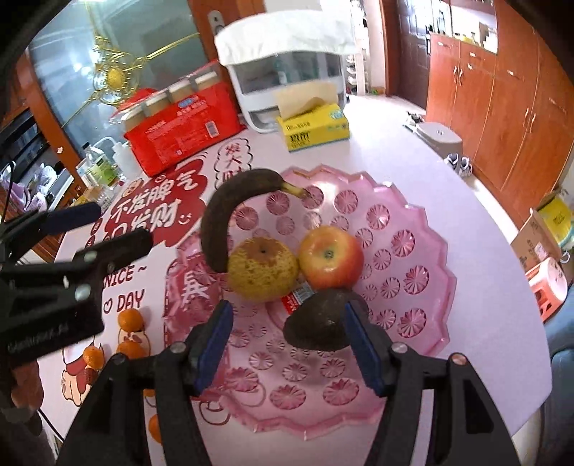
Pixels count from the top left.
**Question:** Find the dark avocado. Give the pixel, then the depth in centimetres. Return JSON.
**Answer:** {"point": [316, 319], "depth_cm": 17.5}

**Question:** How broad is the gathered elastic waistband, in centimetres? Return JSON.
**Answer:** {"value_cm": null}

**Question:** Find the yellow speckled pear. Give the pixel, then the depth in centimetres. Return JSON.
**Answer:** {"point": [264, 269], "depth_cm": 19.8}

